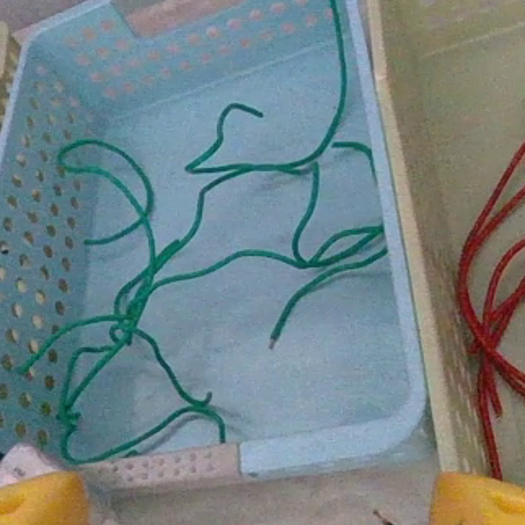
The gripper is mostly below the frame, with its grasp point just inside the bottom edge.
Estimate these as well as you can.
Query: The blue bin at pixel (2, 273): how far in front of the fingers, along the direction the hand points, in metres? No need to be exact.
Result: 0.23 metres.
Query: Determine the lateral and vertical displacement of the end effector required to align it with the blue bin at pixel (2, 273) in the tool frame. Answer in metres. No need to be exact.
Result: You'd move 0.13 metres left and 0.08 metres down.
